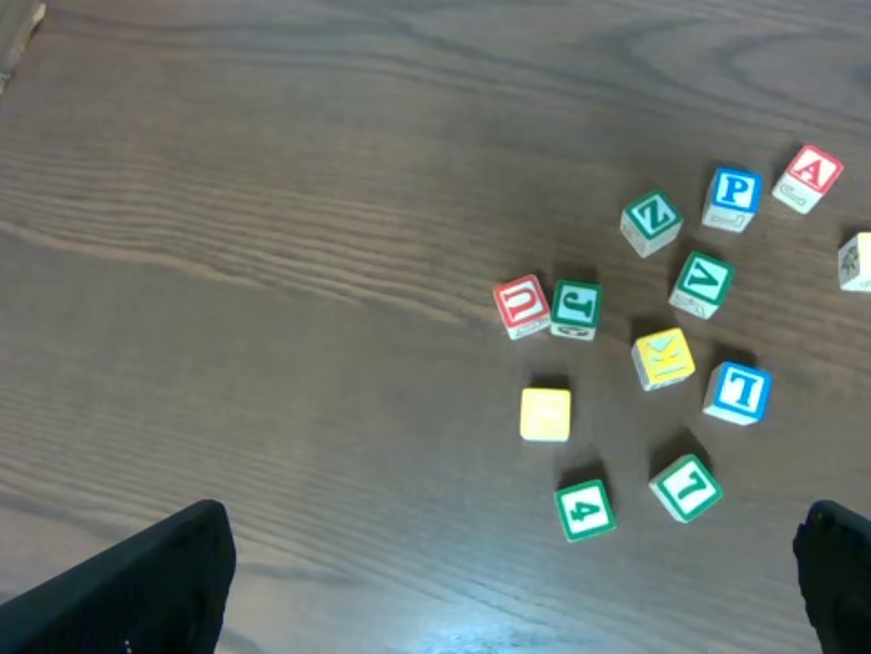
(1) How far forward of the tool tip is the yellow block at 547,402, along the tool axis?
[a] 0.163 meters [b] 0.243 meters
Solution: b
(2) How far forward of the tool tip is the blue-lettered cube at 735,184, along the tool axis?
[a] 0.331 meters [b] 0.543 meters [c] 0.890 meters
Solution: a
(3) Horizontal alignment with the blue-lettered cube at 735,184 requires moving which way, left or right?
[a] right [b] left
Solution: a
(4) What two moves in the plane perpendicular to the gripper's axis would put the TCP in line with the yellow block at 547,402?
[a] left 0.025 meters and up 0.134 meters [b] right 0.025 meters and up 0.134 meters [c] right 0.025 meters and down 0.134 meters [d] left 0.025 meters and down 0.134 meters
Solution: c
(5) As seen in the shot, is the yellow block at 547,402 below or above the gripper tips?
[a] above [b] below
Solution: a
